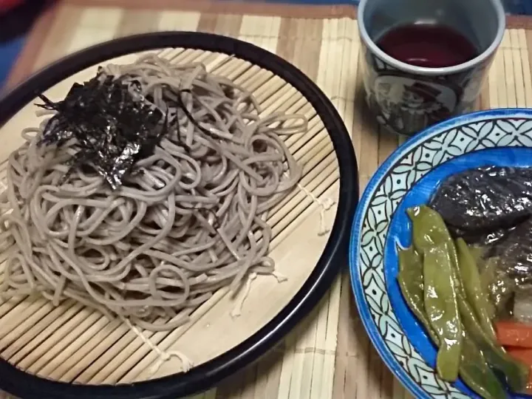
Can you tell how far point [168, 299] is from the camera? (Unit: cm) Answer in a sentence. The range from the camera to point [168, 299] is 46.9 centimeters.
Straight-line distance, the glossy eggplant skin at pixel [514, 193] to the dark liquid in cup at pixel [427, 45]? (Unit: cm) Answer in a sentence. In the real scene, the glossy eggplant skin at pixel [514, 193] and the dark liquid in cup at pixel [427, 45] are separated by 10.9 centimeters, point to point.
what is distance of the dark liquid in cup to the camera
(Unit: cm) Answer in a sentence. The depth of the dark liquid in cup is 53.2 centimeters.
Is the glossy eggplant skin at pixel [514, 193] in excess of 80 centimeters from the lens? No.
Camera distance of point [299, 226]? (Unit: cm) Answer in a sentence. From the lens, point [299, 226] is about 48.5 centimeters away.
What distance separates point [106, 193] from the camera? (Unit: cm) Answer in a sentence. Measured from the camera, point [106, 193] is 48.0 centimeters away.
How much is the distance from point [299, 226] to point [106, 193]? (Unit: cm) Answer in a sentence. From point [299, 226] to point [106, 193] it is 10.8 centimeters.
